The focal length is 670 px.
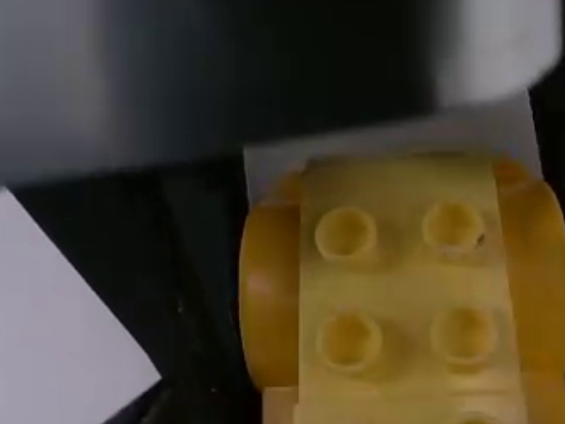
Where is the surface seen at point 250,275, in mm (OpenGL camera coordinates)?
(-5, -10, -113)

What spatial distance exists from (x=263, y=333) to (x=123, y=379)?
1.78 inches

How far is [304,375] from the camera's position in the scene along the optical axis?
0.322ft

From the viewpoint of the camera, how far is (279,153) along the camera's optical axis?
158mm

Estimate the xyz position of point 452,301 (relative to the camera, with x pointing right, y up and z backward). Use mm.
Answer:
(25, -13, -97)

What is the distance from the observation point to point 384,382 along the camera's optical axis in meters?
0.095

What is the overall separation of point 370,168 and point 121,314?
0.045 meters

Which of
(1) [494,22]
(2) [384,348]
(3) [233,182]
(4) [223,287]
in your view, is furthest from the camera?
(3) [233,182]

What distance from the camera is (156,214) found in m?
0.100

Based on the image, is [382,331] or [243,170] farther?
[243,170]

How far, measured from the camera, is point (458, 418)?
0.291 feet

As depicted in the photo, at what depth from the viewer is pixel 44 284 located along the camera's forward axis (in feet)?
0.517

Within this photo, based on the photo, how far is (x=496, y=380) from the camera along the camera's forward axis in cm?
9.2

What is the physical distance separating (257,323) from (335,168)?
29 millimetres

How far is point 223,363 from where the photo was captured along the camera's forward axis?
11.4 cm

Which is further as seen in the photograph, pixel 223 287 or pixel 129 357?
pixel 129 357

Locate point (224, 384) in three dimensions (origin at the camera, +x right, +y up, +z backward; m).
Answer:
(-0.009, -0.028, -0.114)

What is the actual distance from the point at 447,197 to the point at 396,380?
3.0 centimetres

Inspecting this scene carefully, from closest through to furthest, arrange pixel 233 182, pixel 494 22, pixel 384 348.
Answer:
pixel 494 22
pixel 384 348
pixel 233 182

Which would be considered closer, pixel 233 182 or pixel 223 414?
pixel 223 414

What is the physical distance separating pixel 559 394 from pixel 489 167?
0.039 metres

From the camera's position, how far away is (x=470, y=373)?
3.64 inches
